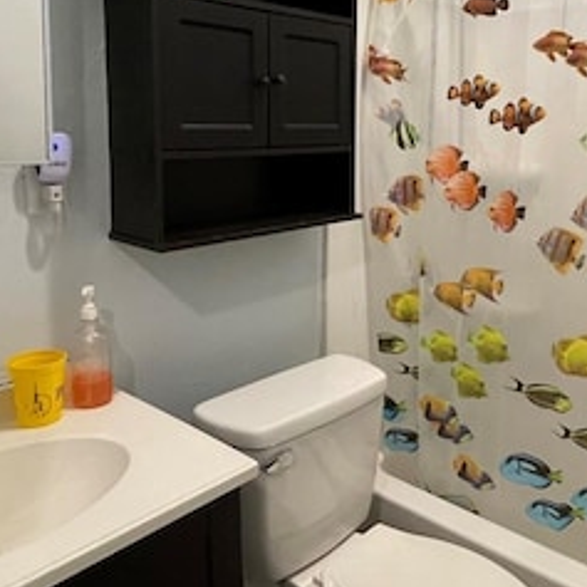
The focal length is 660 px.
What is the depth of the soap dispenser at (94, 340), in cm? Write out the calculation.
Edges: (87, 284), (92, 409)
Real size ≈ 22.9 cm
Apparent size = √((92 − 87)² + (409 − 284)²) = 125 px
Depth = focal length × real size ÷ apparent size = 660 × 22.9 ÷ 125 = 120.9 cm
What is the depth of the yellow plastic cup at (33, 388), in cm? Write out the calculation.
Edges: (36, 348), (36, 428)
Real size ≈ 13.6 cm
Apparent size = 428 − 348 = 80 px
Depth = focal length × real size ÷ apparent size = 660 × 13.6 ÷ 80 = 112.2 cm
